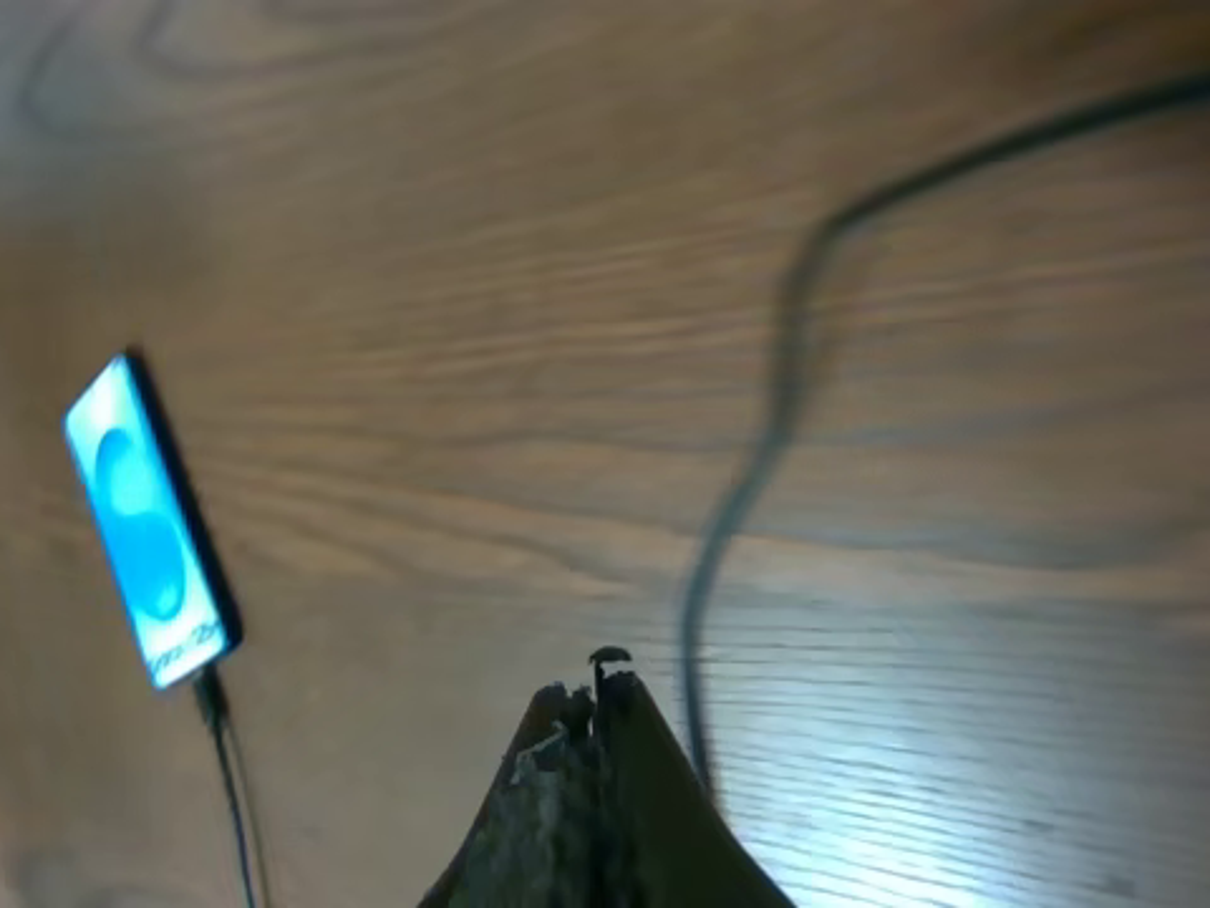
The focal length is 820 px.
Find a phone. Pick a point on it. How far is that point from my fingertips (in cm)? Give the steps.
Where the fingertips would meet: at (560, 750), depth ≈ 9.5 cm
Phone: at (129, 465), depth ≈ 40.1 cm
Ahead = object depth − fingertip depth = 40.1 − 9.5 = 30.6 cm
Right of the fingertips ≈ -21.3 cm
Down from the fingertips ≈ -2.7 cm
Total distance = √(ahead² + right² + down²) = √(30.6² + (-21.3)² + (-2.7)²) = 37.4 cm
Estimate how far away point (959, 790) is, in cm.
22.0
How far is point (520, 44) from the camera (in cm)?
27.4
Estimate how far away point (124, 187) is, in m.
0.399
